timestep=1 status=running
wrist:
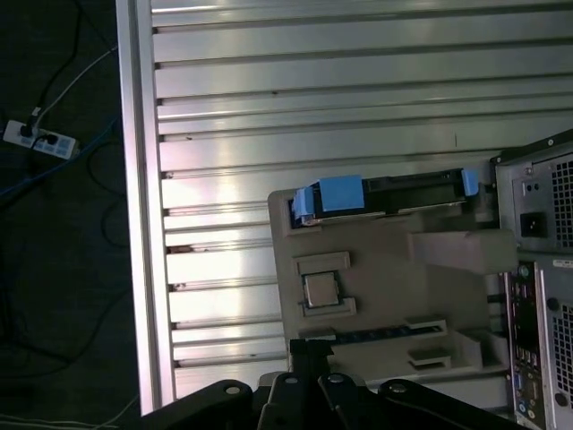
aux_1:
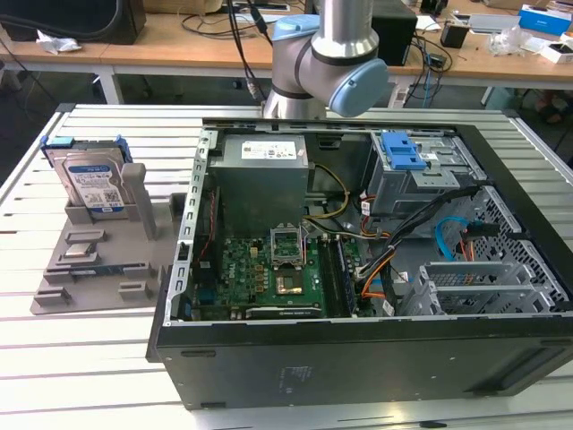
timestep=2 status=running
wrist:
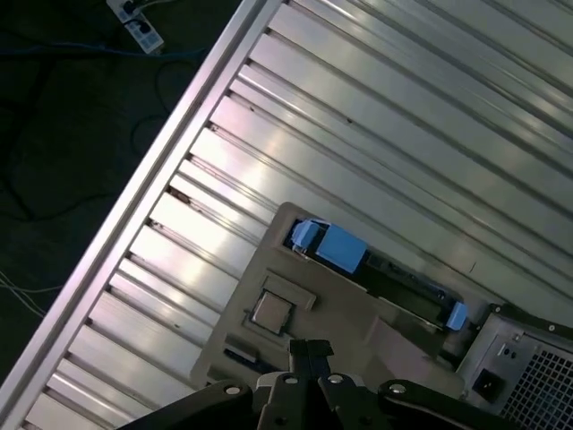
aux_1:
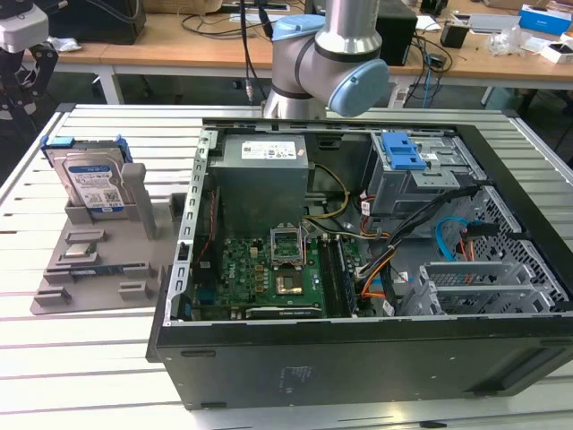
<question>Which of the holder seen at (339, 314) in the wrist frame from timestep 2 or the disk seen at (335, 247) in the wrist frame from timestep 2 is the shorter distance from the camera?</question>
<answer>The disk is closest.</answer>
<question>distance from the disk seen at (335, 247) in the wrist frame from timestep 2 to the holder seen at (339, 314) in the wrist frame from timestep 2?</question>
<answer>Approximately 17.3 centimetres.</answer>
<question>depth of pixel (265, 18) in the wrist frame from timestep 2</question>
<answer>About 37.9 centimetres from the camera.</answer>
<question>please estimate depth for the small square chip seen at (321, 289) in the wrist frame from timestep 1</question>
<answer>36.0 centimetres or so.</answer>
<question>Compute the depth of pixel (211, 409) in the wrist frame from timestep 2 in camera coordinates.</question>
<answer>I'd estimate 9.9 centimetres.</answer>
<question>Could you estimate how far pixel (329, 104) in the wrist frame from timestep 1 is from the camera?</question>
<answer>Looks like 38.6 centimetres.</answer>
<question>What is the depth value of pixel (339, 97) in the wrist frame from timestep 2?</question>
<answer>Somewhere near 38.1 centimetres.</answer>
